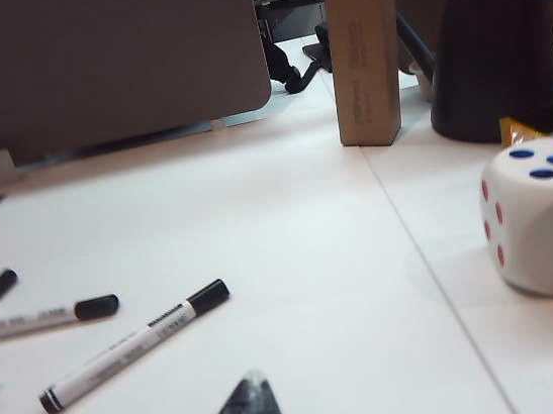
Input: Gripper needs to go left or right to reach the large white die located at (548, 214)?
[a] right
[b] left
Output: [a] right
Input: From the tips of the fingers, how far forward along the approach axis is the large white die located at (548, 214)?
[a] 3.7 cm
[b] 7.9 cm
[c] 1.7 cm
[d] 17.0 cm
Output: [d] 17.0 cm
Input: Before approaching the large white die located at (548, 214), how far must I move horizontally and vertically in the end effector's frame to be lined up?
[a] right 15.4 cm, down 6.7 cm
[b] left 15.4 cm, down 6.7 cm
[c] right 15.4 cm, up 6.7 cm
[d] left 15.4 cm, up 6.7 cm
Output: [a] right 15.4 cm, down 6.7 cm
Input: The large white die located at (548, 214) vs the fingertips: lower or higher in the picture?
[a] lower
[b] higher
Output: [b] higher
